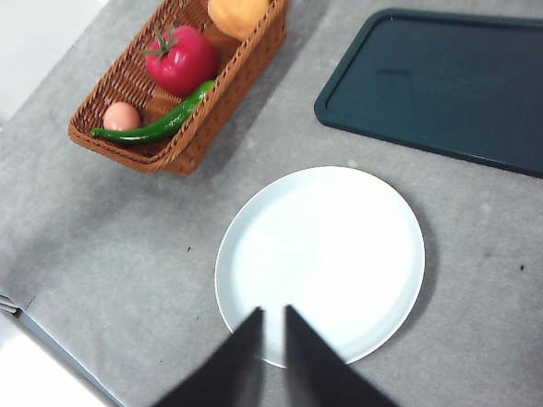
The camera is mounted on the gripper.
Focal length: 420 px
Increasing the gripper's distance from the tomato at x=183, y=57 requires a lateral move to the right.
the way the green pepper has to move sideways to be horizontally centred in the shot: right.
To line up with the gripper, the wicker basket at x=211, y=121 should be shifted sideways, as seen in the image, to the right.
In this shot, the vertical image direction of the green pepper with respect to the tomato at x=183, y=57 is down.
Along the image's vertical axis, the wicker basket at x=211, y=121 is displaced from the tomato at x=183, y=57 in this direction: down.
